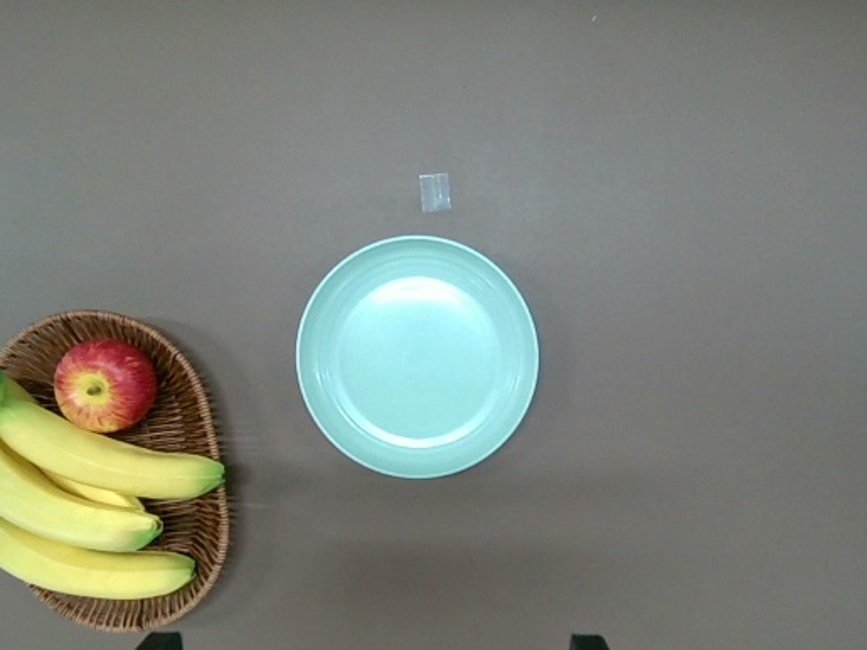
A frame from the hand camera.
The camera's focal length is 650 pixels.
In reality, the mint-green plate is 20 centimetres wide.
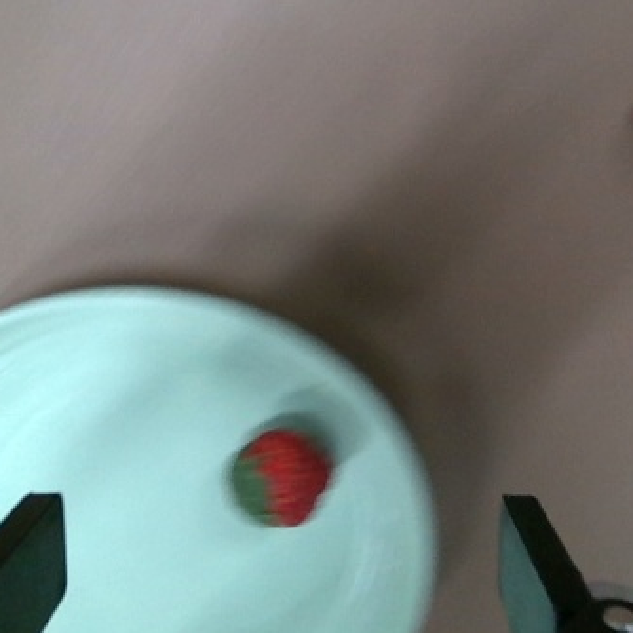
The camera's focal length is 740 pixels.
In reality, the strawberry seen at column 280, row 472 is 3 centimetres wide.
